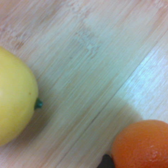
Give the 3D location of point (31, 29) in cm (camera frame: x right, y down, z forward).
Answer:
(-3.6, -3.7, 14.8)

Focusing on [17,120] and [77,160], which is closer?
[17,120]

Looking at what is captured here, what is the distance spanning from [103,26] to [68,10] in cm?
2.8

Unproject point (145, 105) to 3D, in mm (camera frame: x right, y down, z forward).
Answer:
(50, 17, 172)

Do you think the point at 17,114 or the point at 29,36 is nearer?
the point at 17,114

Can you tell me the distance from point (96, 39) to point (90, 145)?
0.080 meters

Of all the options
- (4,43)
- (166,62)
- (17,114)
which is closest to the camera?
(17,114)

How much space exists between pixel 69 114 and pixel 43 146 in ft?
0.095

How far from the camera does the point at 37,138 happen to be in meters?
0.153

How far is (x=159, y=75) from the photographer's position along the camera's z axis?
174 millimetres

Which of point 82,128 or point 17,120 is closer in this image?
point 17,120

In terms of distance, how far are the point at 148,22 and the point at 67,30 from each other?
6.6cm

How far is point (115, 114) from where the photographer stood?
0.545 ft

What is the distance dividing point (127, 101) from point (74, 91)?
4.4cm

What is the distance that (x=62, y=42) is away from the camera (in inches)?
6.03

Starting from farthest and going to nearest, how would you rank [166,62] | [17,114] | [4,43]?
[166,62], [4,43], [17,114]

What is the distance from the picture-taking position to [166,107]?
0.580ft

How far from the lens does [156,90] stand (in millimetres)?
174

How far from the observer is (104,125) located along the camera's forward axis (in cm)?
16.4

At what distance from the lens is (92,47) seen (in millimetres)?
158

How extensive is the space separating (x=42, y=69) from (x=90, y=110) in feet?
0.153

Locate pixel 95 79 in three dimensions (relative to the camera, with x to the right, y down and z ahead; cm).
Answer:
(0.9, -0.4, 16.0)

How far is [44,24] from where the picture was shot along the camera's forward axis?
0.491 ft
